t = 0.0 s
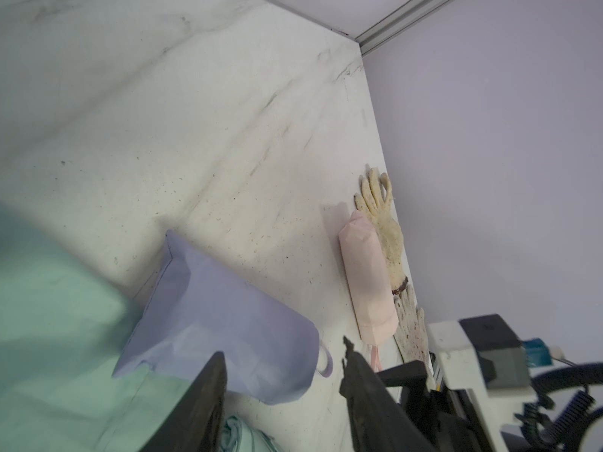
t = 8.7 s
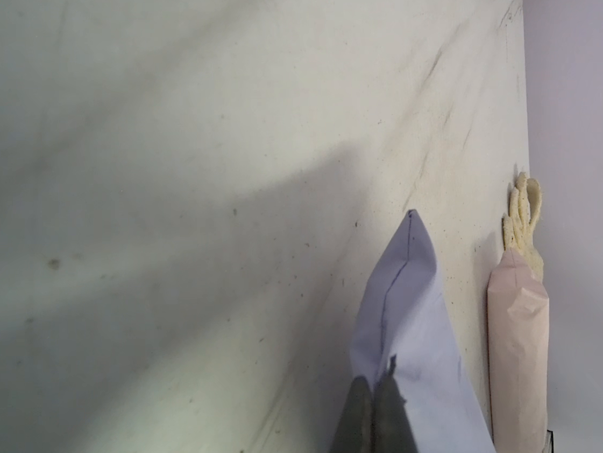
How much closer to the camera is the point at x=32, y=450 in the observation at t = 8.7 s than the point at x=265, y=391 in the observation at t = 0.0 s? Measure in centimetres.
12.4 cm.
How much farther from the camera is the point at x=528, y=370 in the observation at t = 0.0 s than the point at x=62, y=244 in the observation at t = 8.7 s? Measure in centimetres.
7.6 cm.
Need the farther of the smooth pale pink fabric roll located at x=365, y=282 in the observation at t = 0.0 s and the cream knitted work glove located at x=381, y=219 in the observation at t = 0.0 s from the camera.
The cream knitted work glove.
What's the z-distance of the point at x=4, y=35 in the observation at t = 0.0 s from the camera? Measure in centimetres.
About 13.4 cm.
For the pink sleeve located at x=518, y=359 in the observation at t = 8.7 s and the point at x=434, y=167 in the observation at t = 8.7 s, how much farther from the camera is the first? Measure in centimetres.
About 6.5 cm.
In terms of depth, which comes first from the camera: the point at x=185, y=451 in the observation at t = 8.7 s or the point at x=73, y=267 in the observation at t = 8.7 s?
The point at x=73, y=267 in the observation at t = 8.7 s.
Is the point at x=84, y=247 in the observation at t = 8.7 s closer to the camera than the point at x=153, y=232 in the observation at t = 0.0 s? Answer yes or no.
Yes.
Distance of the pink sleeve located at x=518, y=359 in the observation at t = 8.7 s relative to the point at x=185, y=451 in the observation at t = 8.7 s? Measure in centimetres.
About 27.6 cm.
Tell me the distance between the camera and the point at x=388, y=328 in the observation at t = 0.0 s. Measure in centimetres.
About 37.9 cm.
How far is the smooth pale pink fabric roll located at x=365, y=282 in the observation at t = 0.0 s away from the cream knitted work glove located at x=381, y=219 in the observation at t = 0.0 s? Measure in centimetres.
About 15.5 cm.
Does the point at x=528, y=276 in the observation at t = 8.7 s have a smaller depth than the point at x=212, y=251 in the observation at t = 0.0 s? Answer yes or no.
No.
